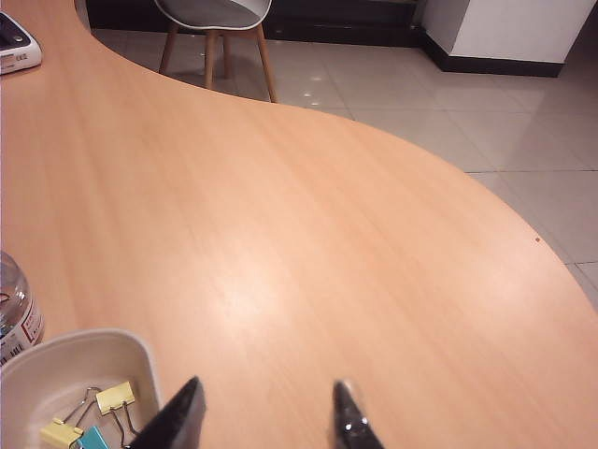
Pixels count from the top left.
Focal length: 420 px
Once the photo is flipped left to right, which side of the frame holds the yellow clip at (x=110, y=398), left or right? Answer in JSON.
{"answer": "right"}
Assuming x increases rightward, does the yellow clip have a larger x-coordinate than the image's centre pixel? Answer in JSON.
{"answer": "no"}
If the picture were flipped upside down, would the yellow clip be below the jar? Answer in JSON.
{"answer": "no"}
